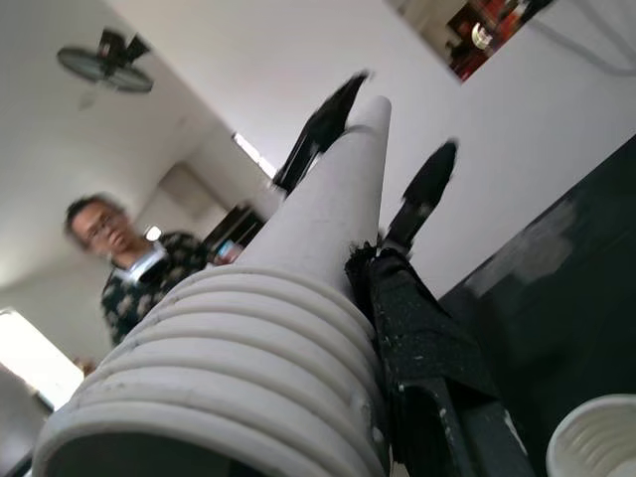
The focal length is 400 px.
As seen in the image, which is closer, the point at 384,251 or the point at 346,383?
the point at 346,383

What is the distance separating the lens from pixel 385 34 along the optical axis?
86.7 cm

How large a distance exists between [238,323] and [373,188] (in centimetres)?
11.1

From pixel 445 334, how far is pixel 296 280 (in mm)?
28

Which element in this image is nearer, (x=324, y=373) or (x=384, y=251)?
(x=324, y=373)

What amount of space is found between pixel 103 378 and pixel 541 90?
1033 mm

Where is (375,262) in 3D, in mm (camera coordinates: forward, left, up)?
(93, -14, -6)

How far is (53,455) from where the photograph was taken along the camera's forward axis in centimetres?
6.3

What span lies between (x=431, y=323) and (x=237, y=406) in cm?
3.5

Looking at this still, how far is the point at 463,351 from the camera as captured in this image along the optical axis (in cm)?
6.5

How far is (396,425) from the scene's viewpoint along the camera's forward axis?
0.064 m

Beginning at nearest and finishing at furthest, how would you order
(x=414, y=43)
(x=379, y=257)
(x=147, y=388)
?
(x=147, y=388) < (x=379, y=257) < (x=414, y=43)

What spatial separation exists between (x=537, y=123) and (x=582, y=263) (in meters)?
0.565

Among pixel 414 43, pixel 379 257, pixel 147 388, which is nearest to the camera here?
pixel 147 388

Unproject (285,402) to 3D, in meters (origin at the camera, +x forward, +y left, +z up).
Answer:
(0.061, 0.005, -0.026)

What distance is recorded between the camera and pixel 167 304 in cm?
7.5

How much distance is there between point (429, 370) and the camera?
6.2 cm

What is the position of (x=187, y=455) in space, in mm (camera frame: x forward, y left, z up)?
(67, 22, -37)

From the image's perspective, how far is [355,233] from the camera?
0.116 metres

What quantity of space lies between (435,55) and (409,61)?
58 millimetres

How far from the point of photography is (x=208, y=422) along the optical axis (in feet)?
0.180

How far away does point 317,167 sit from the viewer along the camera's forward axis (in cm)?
17.3
